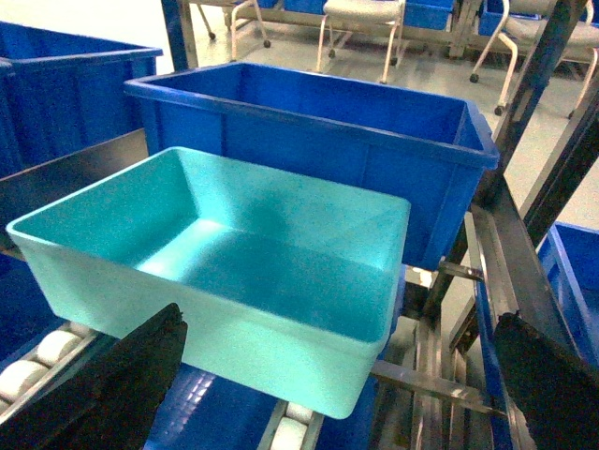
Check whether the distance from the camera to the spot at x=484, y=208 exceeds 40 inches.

no

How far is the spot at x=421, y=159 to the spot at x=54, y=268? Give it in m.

approx. 0.38 metres

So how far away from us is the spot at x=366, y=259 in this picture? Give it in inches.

approx. 19 inches

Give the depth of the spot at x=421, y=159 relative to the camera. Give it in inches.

approx. 17 inches

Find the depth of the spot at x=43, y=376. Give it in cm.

approx. 32 centimetres

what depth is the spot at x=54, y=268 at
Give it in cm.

approx. 30 centimetres

